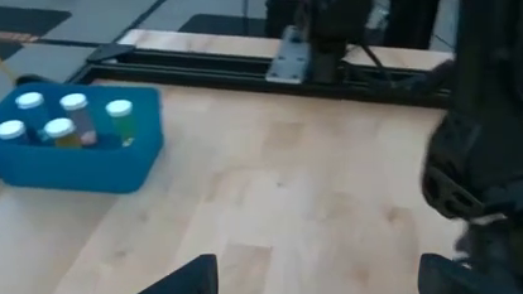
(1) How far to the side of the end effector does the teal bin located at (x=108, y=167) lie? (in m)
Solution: 0.196 m left.
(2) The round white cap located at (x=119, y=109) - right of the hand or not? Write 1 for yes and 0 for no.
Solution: 0
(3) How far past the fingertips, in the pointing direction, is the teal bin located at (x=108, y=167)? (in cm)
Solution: 31.9 cm.
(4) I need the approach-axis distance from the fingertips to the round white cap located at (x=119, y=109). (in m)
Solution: 0.381 m.
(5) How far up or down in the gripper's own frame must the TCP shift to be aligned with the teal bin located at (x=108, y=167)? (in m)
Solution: 0.055 m down.
